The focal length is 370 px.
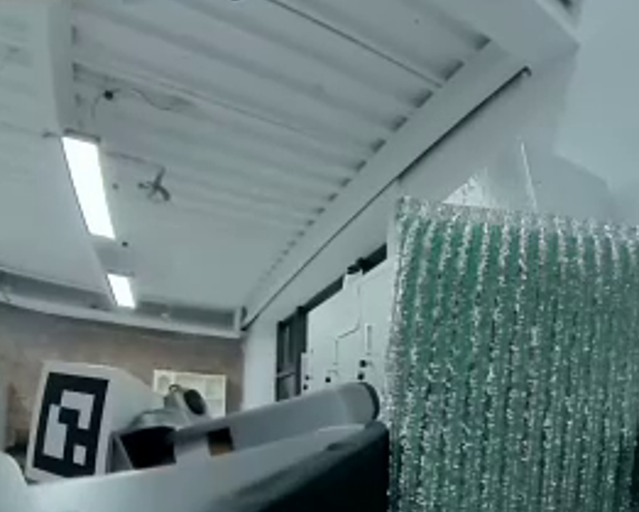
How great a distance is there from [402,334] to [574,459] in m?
0.052

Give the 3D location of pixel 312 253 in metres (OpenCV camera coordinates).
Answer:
(-0.060, -0.020, 3.171)

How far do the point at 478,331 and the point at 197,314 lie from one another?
539.1 centimetres

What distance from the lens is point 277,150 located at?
2.427m

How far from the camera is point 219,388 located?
5.209 m

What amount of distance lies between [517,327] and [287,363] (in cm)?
414.1

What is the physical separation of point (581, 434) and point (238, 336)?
5.544 m

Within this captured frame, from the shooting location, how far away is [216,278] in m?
4.506

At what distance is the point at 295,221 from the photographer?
10.526ft

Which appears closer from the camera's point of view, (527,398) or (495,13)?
(527,398)

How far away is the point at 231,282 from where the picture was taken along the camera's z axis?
460.1 centimetres

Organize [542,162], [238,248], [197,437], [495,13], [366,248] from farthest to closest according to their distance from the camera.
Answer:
[238,248], [366,248], [495,13], [542,162], [197,437]

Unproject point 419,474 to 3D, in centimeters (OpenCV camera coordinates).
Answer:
(1.9, 5.2, 8.1)

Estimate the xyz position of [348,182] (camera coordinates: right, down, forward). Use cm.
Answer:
(18.5, -50.3, 261.3)

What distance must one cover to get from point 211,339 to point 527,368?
5590mm

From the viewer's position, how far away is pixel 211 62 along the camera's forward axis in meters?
1.863

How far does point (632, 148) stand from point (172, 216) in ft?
10.730

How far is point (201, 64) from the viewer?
6.177 feet

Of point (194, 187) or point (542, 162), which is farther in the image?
point (194, 187)

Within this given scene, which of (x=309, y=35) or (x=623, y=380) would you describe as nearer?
(x=623, y=380)

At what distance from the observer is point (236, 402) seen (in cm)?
522.4

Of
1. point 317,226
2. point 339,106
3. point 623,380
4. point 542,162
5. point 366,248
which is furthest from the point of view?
point 317,226

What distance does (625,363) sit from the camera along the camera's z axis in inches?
2.59
